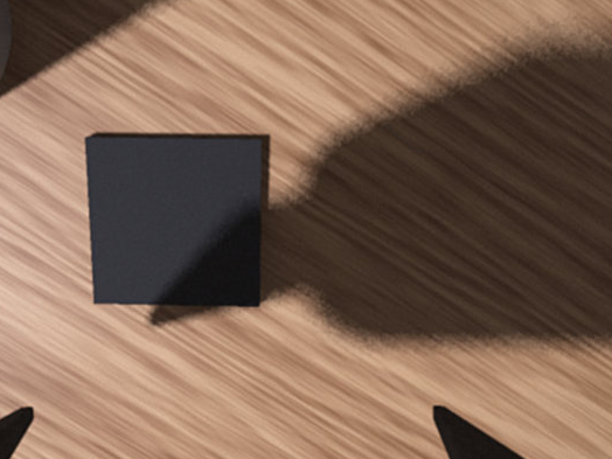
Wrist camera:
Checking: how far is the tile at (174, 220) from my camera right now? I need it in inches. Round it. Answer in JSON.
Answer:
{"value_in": 7}
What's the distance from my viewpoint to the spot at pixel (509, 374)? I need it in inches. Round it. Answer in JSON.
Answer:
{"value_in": 7}
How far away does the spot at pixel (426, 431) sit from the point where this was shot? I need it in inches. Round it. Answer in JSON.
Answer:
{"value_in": 8}
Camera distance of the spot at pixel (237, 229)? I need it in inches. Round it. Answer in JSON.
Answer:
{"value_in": 7}
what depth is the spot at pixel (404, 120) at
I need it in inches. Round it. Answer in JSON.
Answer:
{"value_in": 7}
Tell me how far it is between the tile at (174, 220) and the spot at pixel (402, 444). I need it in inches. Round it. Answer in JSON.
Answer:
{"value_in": 4}
